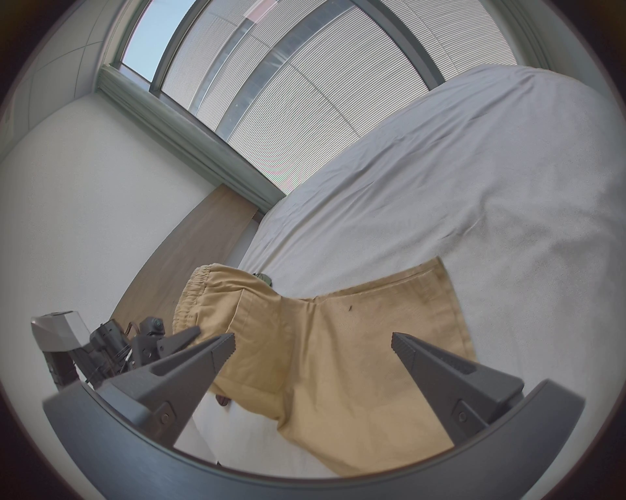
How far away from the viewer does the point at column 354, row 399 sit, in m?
0.168 meters

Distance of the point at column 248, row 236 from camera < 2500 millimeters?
yep

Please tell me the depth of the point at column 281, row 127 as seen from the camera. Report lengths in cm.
103.7 centimeters

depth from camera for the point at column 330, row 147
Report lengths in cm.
110.7 centimeters

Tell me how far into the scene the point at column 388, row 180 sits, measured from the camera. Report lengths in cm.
39.5 centimeters

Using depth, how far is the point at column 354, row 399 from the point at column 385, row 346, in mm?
80 millimeters

